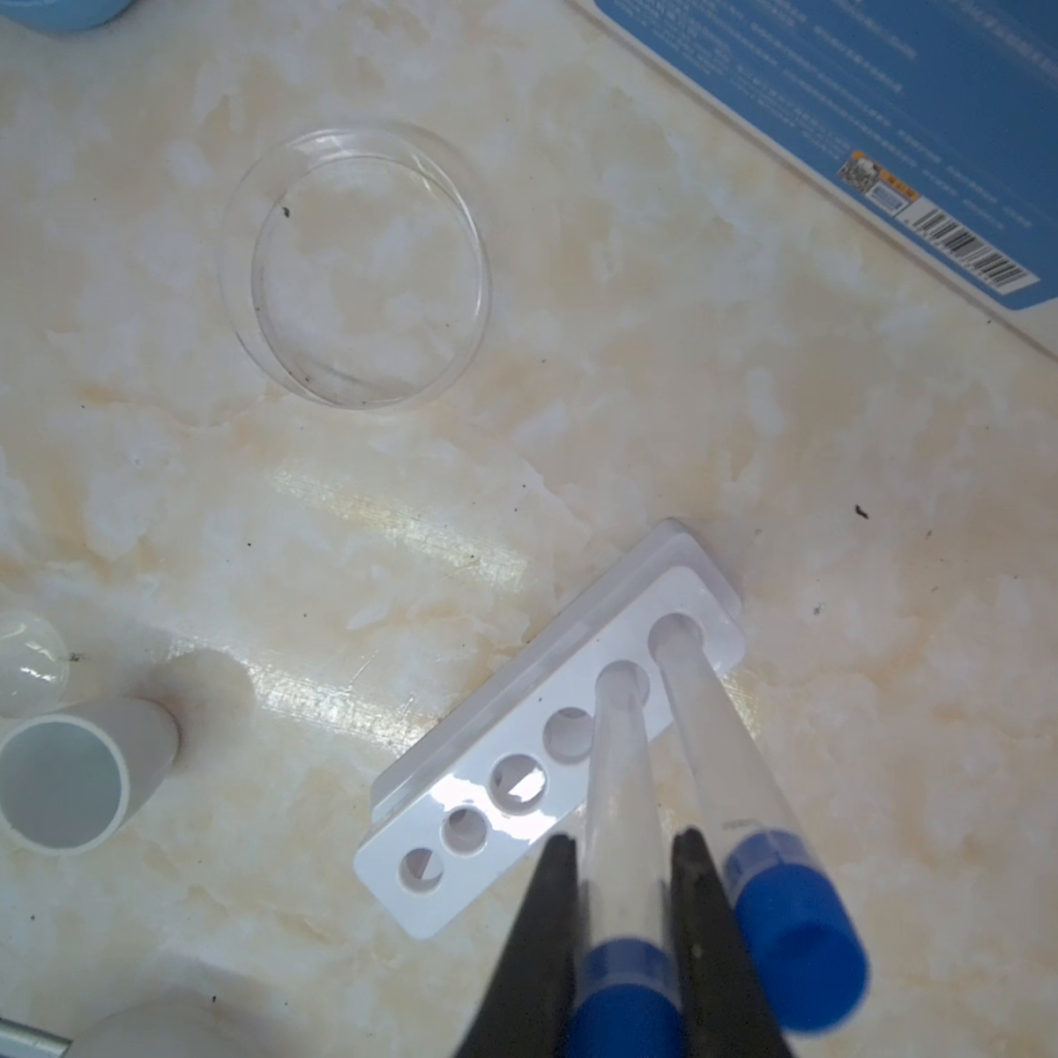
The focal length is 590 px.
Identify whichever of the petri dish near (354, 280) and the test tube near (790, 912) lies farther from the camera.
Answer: petri dish
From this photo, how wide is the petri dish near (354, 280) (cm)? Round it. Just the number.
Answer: 10
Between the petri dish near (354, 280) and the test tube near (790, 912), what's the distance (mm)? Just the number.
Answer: 232
